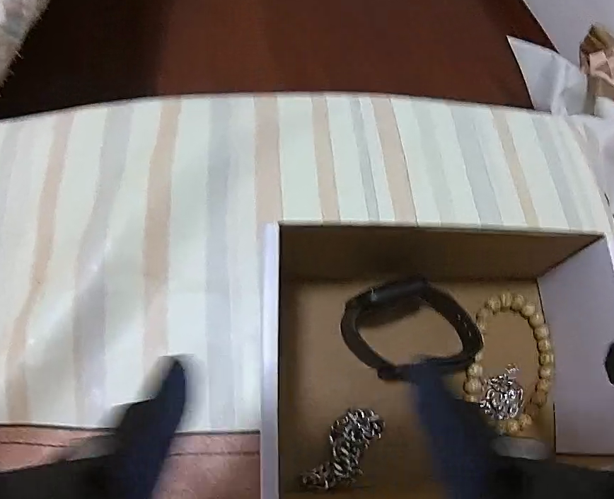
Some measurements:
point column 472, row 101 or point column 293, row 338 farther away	point column 472, row 101
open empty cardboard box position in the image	not in view
